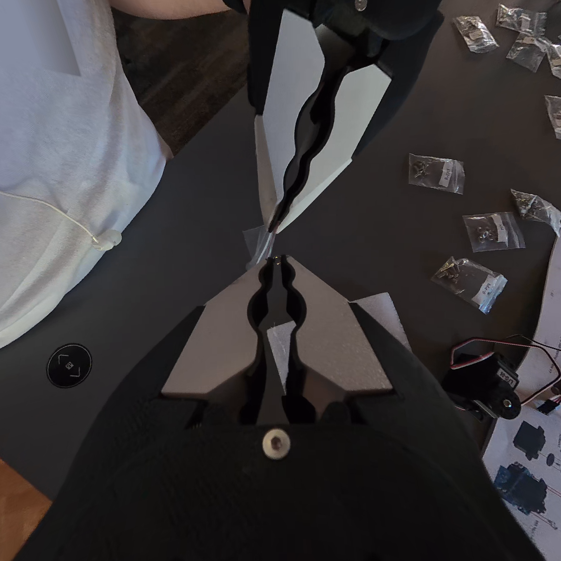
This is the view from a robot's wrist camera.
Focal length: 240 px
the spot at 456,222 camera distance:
249 mm
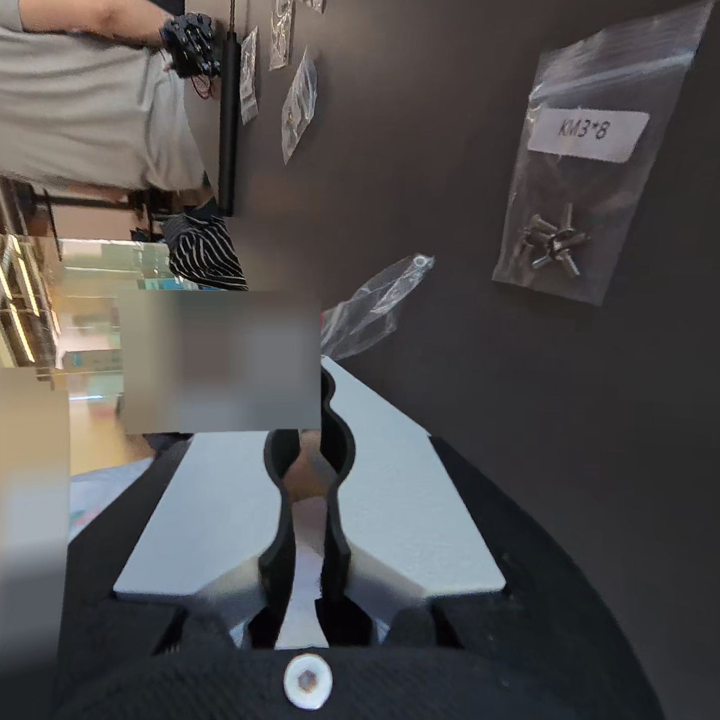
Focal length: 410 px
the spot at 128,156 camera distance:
969 mm
